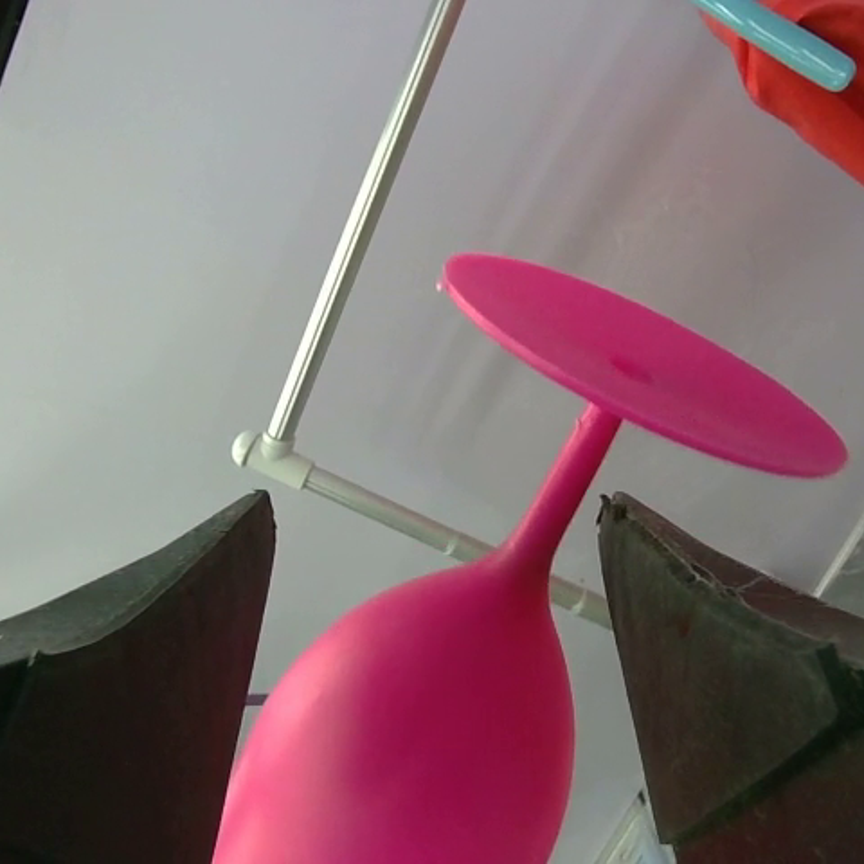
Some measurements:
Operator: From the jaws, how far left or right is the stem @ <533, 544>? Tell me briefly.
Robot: Lining my fingers up with the stem @ <533, 544> takes a sideways move of 2.0 cm right.
